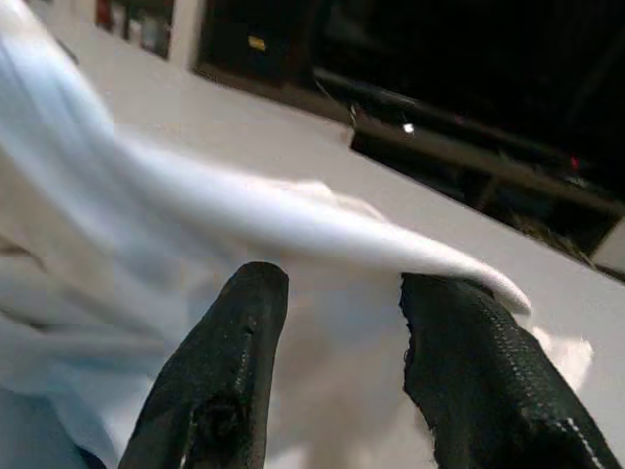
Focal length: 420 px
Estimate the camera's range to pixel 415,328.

0.087 m

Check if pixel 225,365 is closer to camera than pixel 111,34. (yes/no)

yes

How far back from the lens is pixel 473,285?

0.082 m

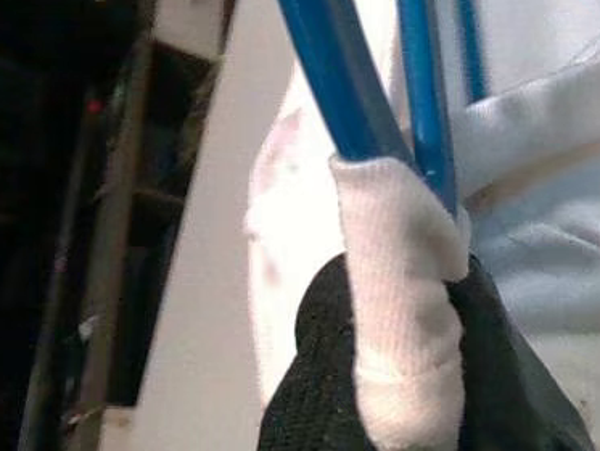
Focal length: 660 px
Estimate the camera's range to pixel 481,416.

0.059 m

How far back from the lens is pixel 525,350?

0.069 m

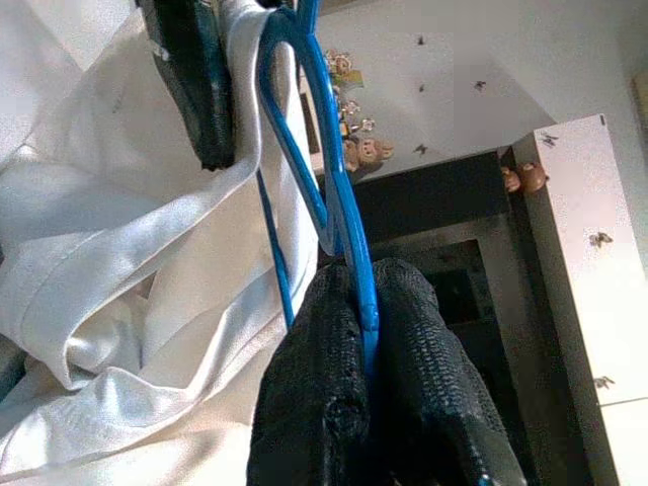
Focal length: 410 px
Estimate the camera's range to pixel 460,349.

0.065 m

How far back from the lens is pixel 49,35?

0.287 m

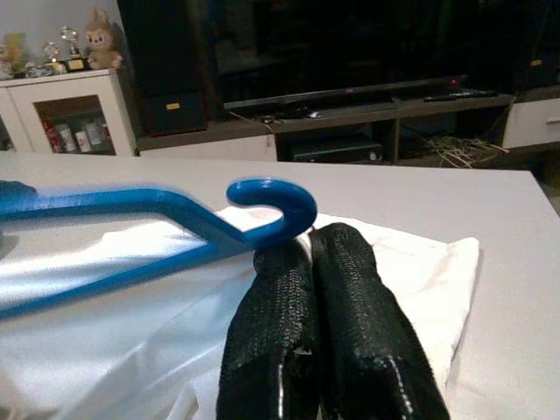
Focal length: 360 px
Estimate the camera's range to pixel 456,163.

1.431 m

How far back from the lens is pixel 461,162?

1.423 m

